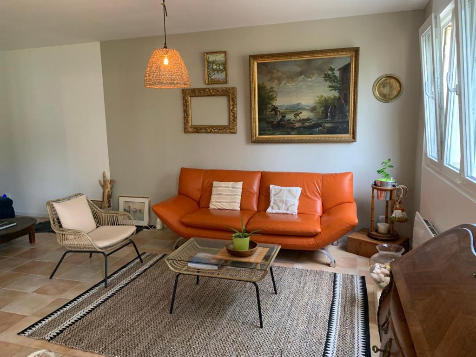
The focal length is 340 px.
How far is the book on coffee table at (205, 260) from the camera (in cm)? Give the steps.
Opposite edges: (188, 261), (222, 264)
Physical size ≈ 26.7 cm
Apparent size = √((222 − 188)² + (264 − 261)²) = 34 px
Distance from the camera = focal length × physical size / apparent size = 340 × 26.7 / 34 = 267.0 cm
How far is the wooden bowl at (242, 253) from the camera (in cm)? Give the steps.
Opposite edges: (225, 248), (257, 246)
Physical size ≈ 26.0 cm
Apparent size = √((257 − 225)² + (248 − 246)²) = 32 px
Distance from the camera = focal length × physical size / apparent size = 340 × 26.0 / 32 = 276.2 cm
